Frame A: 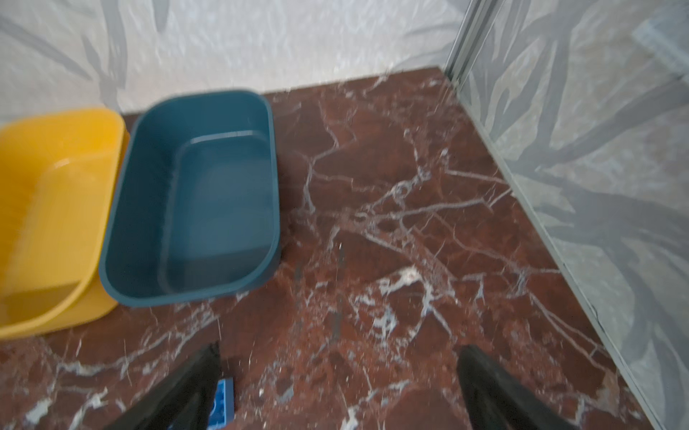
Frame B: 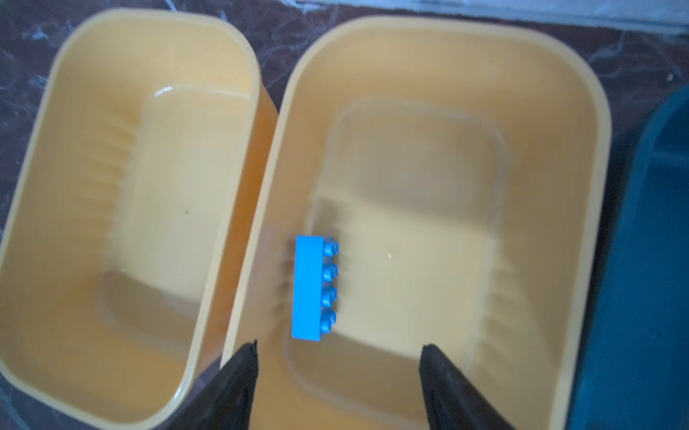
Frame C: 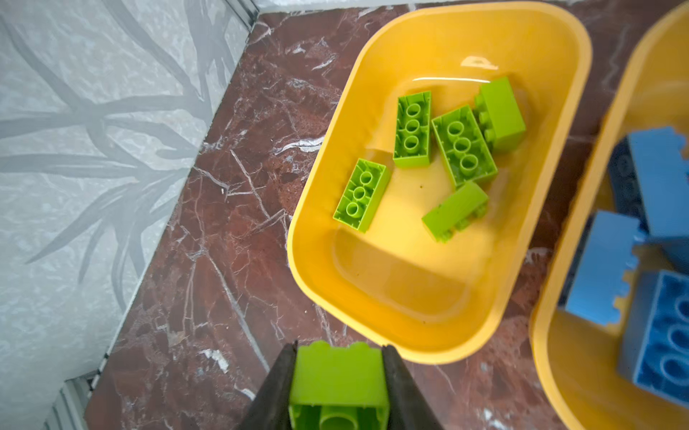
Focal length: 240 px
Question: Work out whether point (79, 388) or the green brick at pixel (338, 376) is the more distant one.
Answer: Point (79, 388).

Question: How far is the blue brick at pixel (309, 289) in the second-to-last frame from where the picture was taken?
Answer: Around 15.9 cm.

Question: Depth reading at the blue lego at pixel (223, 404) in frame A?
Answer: Around 21.9 cm.

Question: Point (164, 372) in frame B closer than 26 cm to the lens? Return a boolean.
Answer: True

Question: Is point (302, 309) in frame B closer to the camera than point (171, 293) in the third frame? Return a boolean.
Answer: True

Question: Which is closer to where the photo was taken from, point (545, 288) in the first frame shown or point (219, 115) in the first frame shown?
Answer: Point (545, 288) in the first frame shown.

